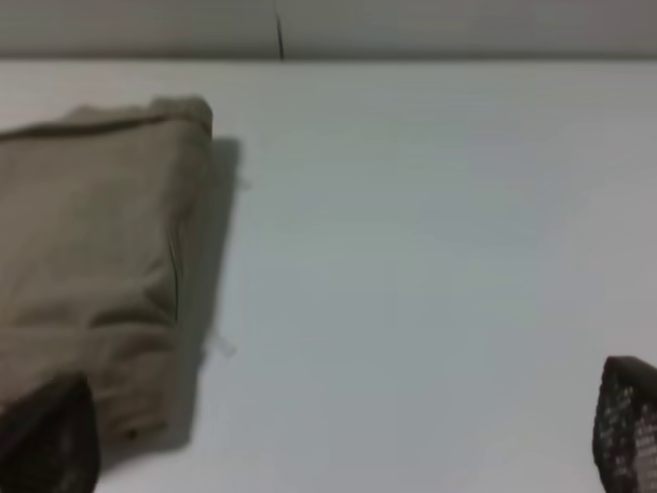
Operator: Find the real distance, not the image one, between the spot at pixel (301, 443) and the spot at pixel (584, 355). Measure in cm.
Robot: about 18.4 centimeters
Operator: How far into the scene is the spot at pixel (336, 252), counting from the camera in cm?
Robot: about 46.9 centimeters
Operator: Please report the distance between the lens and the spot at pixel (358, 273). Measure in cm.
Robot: about 45.6 centimeters
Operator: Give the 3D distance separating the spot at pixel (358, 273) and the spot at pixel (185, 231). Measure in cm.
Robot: about 12.1 centimeters
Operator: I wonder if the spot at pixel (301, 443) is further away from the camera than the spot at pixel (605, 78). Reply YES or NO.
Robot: NO
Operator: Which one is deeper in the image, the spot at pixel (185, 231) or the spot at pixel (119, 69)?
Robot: the spot at pixel (119, 69)
